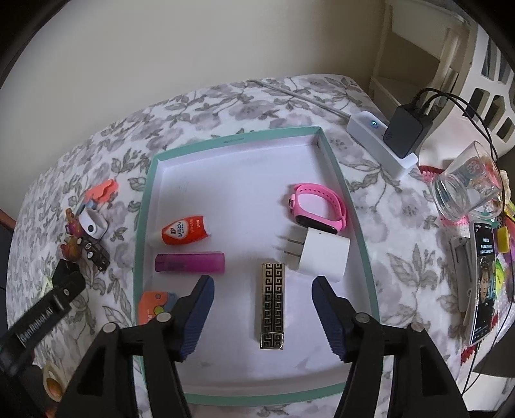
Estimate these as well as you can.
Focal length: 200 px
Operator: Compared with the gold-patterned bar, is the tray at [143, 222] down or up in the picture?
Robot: up
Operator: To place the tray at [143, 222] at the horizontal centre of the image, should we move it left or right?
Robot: right
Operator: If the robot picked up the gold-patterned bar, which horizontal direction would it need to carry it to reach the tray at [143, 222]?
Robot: left
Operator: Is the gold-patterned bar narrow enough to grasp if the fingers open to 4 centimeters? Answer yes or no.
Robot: yes
